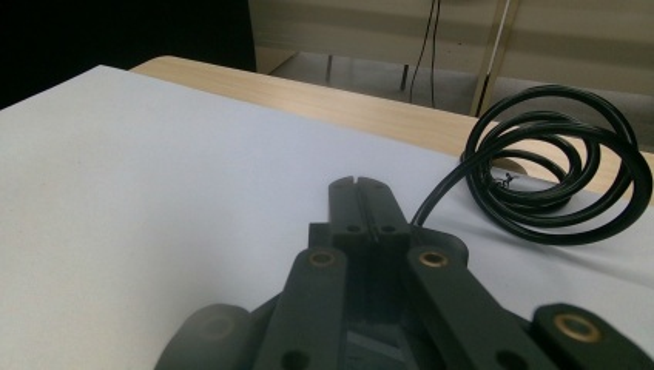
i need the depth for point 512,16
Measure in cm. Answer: 112.5
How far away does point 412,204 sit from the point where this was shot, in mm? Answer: 248
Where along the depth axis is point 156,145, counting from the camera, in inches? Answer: 12.9
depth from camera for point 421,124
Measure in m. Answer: 0.356
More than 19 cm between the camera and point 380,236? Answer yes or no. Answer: No.
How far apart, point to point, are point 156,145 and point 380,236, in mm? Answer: 312
